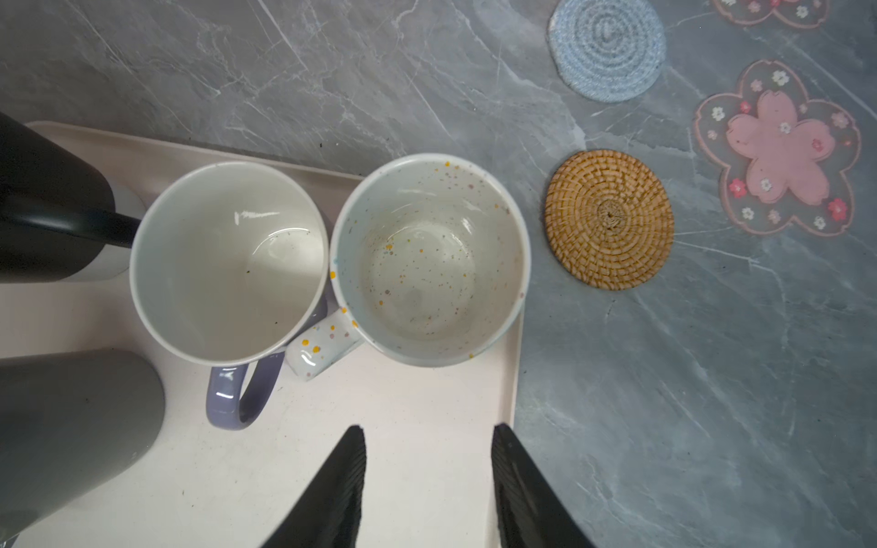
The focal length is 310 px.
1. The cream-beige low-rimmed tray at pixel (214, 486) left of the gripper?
Yes
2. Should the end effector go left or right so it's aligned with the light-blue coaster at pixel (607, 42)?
From the hand's current position, the light-blue coaster at pixel (607, 42) is to the right.
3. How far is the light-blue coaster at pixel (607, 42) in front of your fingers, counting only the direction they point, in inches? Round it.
Along where the gripper points, the separation between its tips and the light-blue coaster at pixel (607, 42) is 10 in.
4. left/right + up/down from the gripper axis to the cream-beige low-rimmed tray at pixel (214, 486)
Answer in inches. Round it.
To center the cream-beige low-rimmed tray at pixel (214, 486) on the tool axis, the gripper moves 5 in to the left and 5 in down.
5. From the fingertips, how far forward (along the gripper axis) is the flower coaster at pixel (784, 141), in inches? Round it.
The forward distance from the fingertips along the gripper's axis to the flower coaster at pixel (784, 141) is 9 in.
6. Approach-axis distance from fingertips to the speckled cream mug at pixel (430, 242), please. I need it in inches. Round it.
In the pointing direction, the distance still to close between the jaws and the speckled cream mug at pixel (430, 242) is 6 in.
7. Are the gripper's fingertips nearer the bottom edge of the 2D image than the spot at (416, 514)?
No.
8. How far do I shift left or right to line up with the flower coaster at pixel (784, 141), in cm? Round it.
For the fingers to line up with the flower coaster at pixel (784, 141), the hand should shift 31 cm to the right.
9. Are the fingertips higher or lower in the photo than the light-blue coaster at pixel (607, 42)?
The fingertips are lower in the photo.
